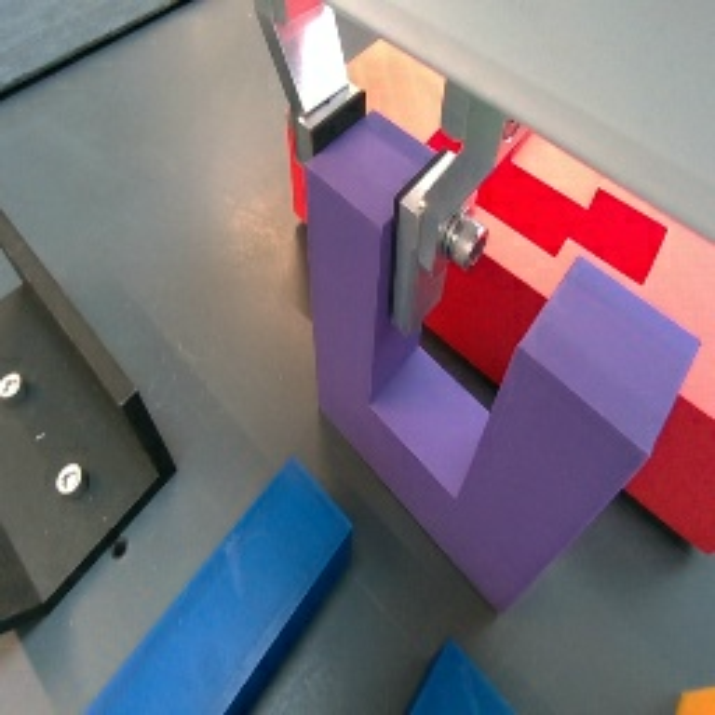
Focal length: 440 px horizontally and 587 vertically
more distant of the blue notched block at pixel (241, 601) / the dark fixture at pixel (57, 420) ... the dark fixture
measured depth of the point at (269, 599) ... 5.4 in
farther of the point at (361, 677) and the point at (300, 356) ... the point at (300, 356)
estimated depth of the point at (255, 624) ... 5.3 in
